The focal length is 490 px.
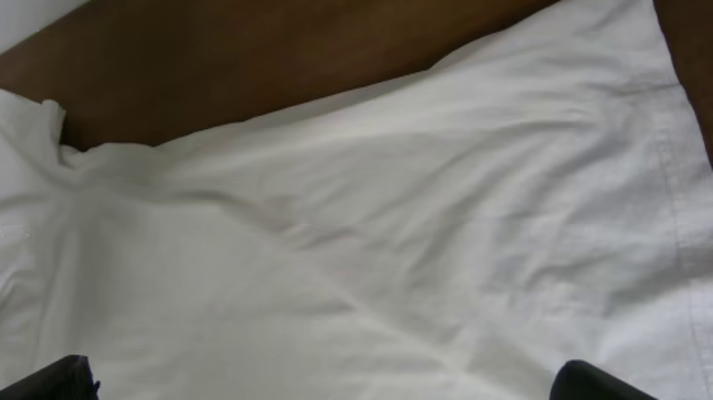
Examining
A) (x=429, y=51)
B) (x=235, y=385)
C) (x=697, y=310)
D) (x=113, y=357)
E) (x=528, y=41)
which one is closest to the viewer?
(x=697, y=310)

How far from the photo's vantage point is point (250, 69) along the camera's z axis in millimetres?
360

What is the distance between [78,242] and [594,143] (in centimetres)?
40.3

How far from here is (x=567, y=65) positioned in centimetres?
29.0

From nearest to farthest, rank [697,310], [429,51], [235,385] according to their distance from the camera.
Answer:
[697,310] < [429,51] < [235,385]

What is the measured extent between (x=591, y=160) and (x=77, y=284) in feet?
1.339

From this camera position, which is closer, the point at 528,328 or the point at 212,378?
the point at 528,328

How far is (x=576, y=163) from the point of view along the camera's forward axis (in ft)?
0.941

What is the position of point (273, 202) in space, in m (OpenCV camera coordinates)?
(-0.061, 0.002, 0.350)

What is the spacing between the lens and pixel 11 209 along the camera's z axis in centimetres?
43.3

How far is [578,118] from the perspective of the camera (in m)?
0.288

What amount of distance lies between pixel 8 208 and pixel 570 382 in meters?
0.501

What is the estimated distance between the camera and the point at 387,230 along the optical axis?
0.321 m

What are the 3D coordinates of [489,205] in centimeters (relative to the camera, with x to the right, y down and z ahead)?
(8.0, 0.3, 30.1)

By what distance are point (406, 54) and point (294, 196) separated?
0.400ft

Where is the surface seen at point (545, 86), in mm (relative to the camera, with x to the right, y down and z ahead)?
(110, -66, 293)

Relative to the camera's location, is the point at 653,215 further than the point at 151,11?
No

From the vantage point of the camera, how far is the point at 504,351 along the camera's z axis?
0.968ft

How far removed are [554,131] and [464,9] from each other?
95mm

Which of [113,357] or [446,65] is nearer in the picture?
[446,65]

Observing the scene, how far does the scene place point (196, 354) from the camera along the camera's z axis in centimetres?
36.7

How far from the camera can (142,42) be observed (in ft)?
1.300

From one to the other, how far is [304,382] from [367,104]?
0.641ft
